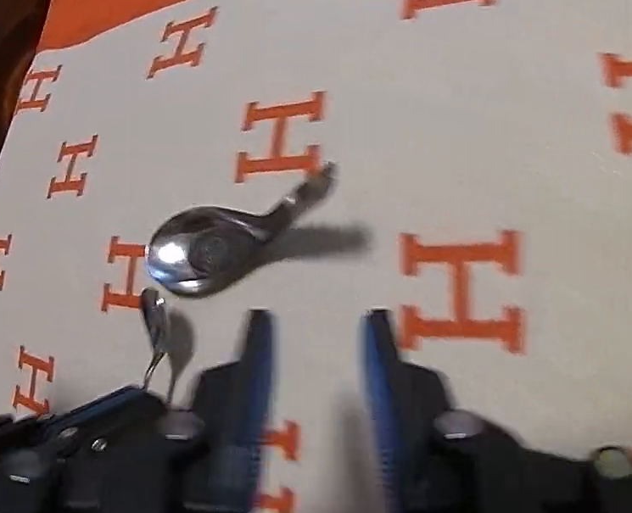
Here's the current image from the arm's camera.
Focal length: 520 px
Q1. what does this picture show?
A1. it shows a robot-style gripper over a white and orange patterned surface with a couple of metal spoons on it.

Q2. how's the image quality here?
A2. it's a bit soft and blurry, especially around the gripper at the bottom.

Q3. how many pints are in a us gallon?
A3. there are 8 pints in a us gallon.

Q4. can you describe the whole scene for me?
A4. two shiny metal spoons, one bigger than the other, are on a pale surface printed with orange letter h's. dark gripper jaws with blue inner edges reach in from the bottom of the view. there's a patch of solid orange in the top left corner.

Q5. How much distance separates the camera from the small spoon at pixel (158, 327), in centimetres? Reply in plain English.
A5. In camera coordinates, the small spoon at pixel (158, 327) has a depth of 25 centimetres.

